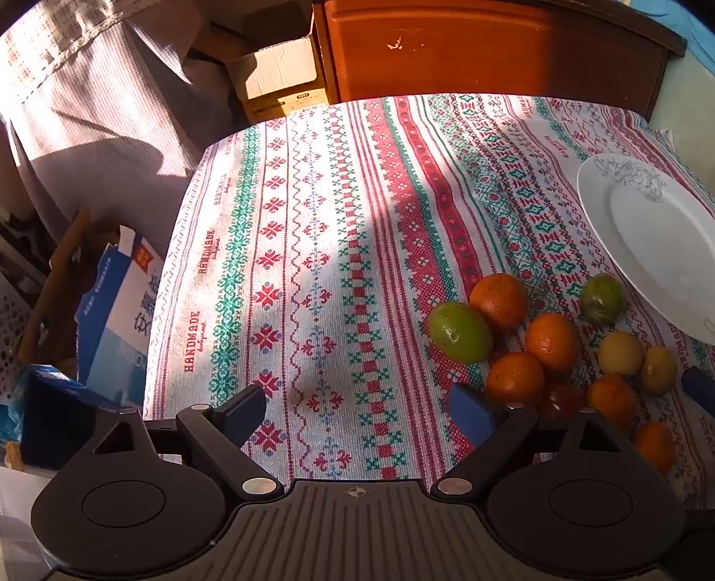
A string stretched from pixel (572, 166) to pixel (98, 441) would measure 13.8 in.
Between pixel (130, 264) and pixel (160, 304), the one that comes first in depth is pixel (160, 304).
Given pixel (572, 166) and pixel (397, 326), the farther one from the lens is pixel (572, 166).
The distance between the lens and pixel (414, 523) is 2.0 in.
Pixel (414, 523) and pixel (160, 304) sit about 8.7 in from each other.
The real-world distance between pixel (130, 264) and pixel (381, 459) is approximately 16.2 in.
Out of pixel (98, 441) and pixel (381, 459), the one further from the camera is pixel (381, 459).
